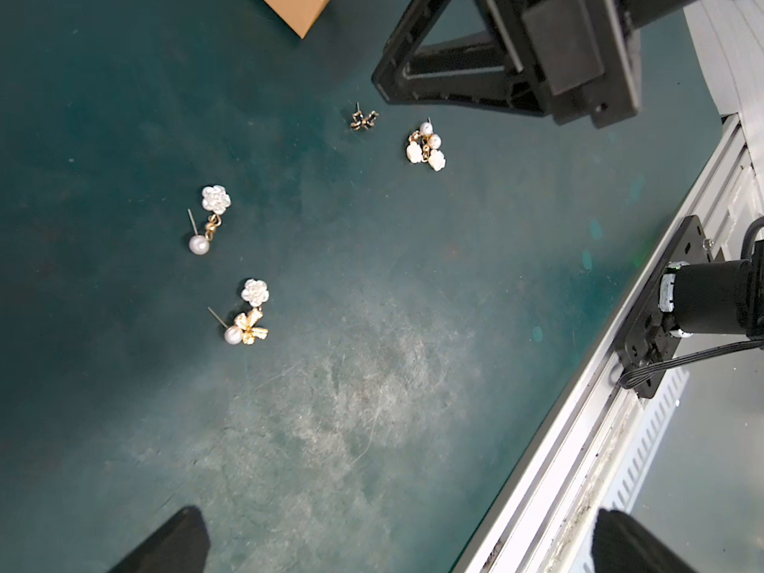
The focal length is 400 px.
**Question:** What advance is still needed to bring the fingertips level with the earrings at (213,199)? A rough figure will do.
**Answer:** 12 centimeters

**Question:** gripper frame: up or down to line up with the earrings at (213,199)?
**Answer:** Up

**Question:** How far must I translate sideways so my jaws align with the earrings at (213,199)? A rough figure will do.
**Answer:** Left by 9 centimeters

